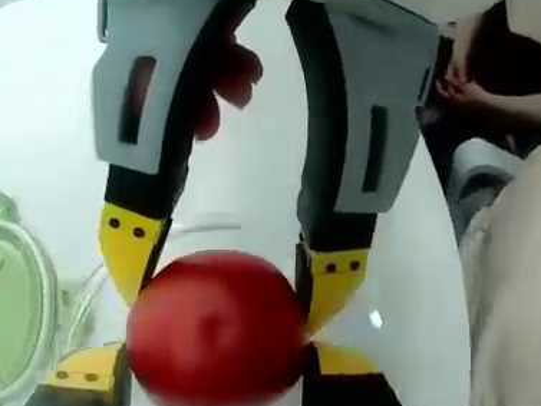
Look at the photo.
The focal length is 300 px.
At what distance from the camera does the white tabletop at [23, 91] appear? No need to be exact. Around 27 cm.
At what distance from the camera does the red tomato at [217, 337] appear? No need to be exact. Around 9 cm.
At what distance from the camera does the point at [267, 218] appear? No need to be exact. Around 23 cm.
